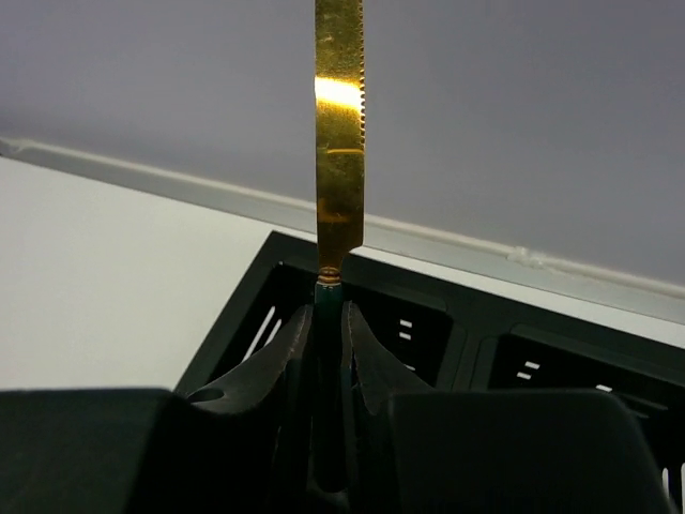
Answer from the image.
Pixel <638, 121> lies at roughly 225mm from the camera.
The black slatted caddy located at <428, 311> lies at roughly 160mm from the camera.
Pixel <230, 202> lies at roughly 396mm from the camera.
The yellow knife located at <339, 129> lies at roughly 106mm from the camera.
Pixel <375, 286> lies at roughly 166mm from the camera.
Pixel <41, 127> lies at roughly 436mm from the camera.
